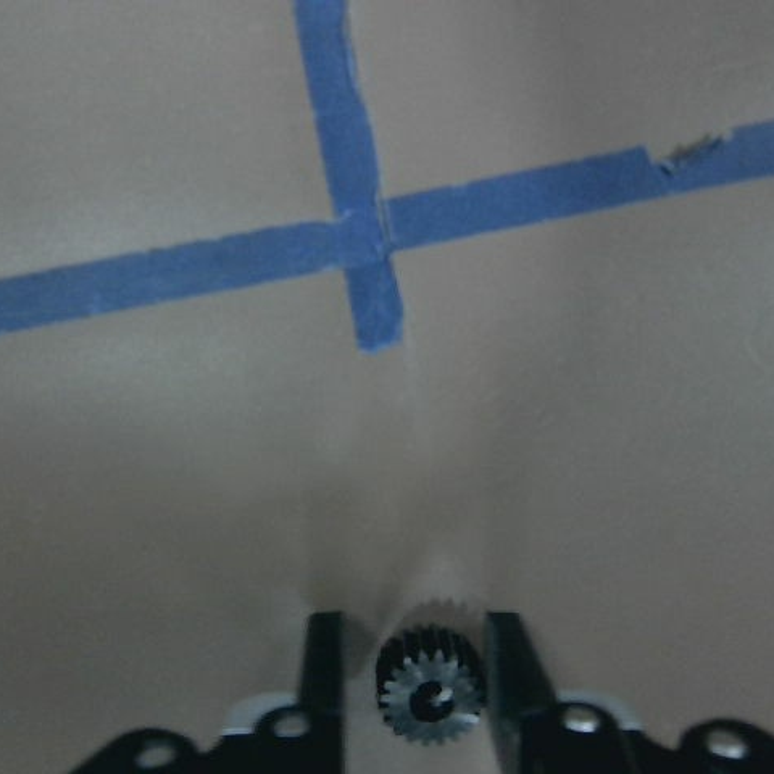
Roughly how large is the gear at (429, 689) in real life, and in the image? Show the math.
Actual span ≈ 2.3 cm
Edges: (424, 628), (434, 740)
Span in pixels = √((434 − 424)² + (740 − 628)²) = 112 px
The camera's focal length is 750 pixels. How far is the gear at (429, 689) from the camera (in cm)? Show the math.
Distance from the camera = focal length × actual span / span in pixels = 750 × 2.3 / 112 = 15.4 cm
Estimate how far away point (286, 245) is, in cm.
14.2
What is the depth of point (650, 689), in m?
0.163
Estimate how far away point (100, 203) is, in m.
0.139
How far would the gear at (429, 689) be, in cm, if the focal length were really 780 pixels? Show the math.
Distance from the camera = focal length × actual span / span in pixels = 780 × 2.3 / 112 = 16.0 cm
